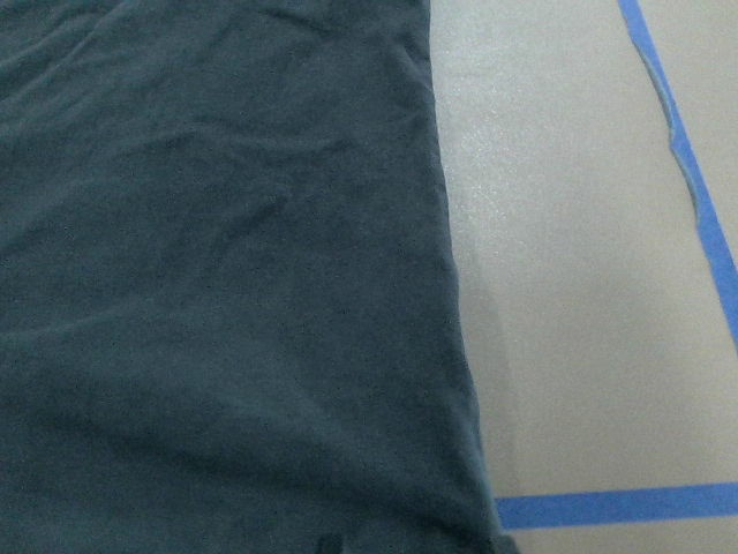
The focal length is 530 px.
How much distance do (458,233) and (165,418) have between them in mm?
134

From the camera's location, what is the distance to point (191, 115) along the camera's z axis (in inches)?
10.00

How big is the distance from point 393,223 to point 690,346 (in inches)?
4.77

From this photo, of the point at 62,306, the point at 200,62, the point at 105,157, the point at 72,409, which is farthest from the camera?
the point at 200,62

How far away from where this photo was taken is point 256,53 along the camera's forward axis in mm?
269

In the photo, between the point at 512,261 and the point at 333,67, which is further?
the point at 333,67

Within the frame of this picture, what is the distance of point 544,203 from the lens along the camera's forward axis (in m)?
0.226

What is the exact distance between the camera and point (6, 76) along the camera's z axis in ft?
0.888

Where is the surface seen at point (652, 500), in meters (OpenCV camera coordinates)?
(0.094, 0.075, 0.177)

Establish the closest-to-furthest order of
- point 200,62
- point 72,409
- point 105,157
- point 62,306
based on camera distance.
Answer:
1. point 72,409
2. point 62,306
3. point 105,157
4. point 200,62

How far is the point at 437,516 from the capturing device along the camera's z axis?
0.556 ft

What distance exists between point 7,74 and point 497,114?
248 millimetres

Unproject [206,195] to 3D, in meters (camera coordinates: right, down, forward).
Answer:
(-0.072, -0.035, 0.235)

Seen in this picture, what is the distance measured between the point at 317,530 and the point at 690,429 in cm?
13.2

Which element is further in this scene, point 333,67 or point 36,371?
point 333,67

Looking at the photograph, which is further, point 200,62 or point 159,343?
point 200,62

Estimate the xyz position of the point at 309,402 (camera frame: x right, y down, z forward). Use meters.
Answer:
(-0.022, 0.045, 0.191)

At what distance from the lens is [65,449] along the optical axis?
19.0 cm

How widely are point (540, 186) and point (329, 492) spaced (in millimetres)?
150

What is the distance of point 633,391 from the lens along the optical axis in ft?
0.629

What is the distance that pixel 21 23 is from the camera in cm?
28.8

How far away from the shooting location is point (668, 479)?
179 mm

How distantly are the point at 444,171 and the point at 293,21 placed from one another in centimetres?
11.9
